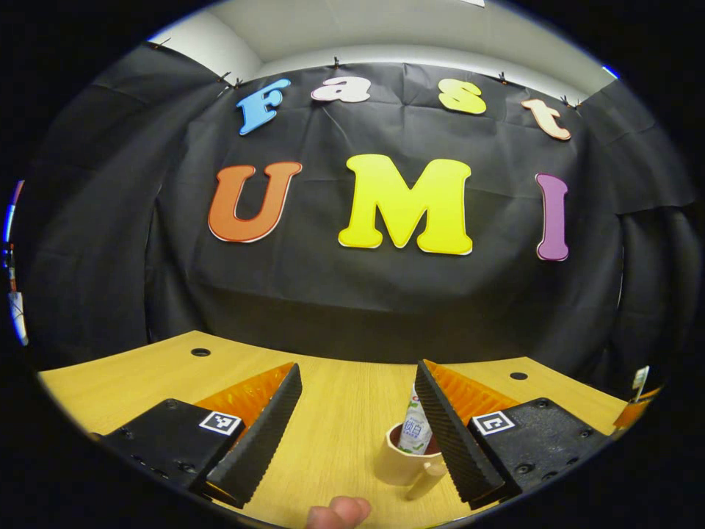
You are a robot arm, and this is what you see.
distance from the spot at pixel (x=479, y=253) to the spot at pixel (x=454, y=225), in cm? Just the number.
11.1
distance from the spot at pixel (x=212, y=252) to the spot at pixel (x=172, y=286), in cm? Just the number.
20.7
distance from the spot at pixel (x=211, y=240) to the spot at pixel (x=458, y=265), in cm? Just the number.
70.1
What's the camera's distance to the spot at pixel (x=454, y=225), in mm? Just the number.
571
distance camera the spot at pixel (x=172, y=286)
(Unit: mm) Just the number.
590
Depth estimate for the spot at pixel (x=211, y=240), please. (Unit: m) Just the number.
0.602
